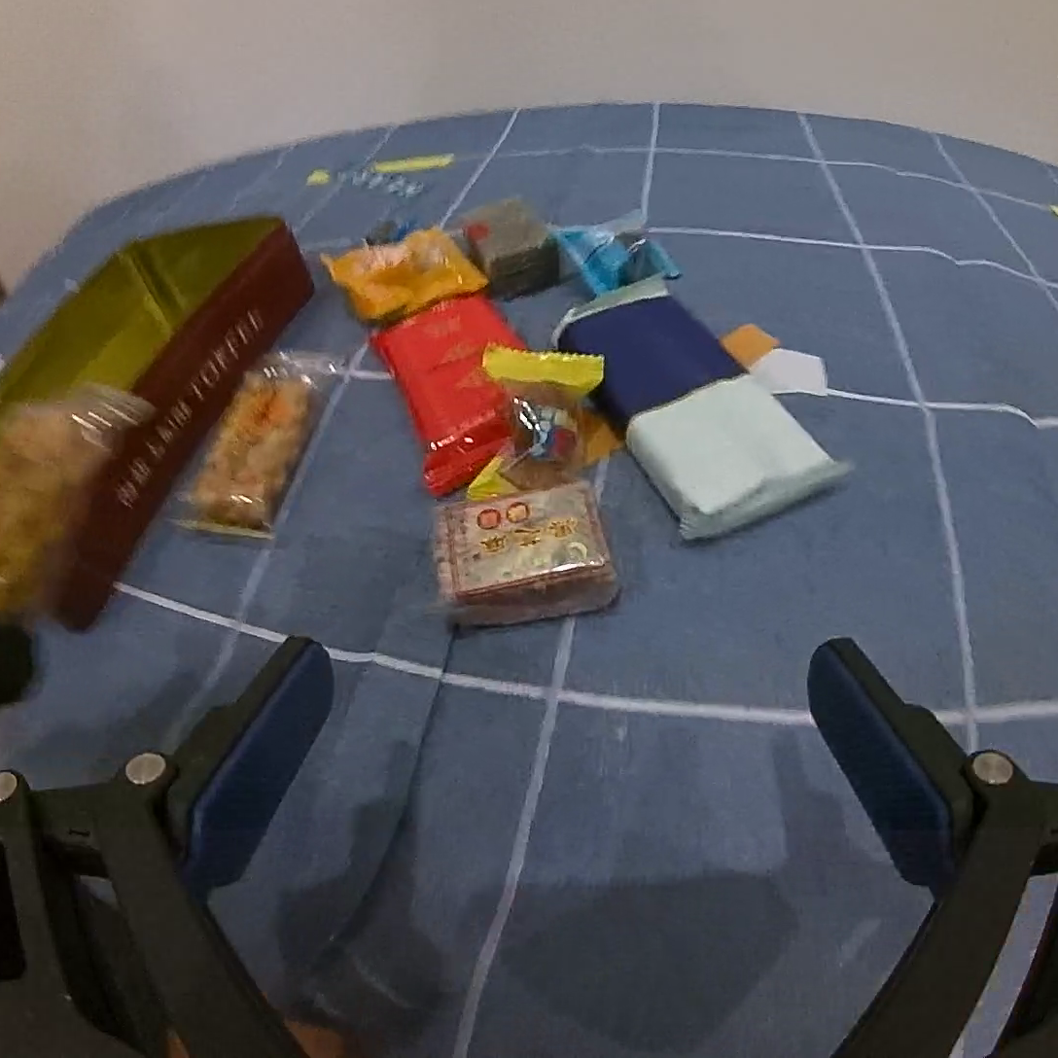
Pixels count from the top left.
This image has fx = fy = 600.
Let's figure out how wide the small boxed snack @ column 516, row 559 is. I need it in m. 0.049 m.
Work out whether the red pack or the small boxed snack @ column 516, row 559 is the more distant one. The red pack.
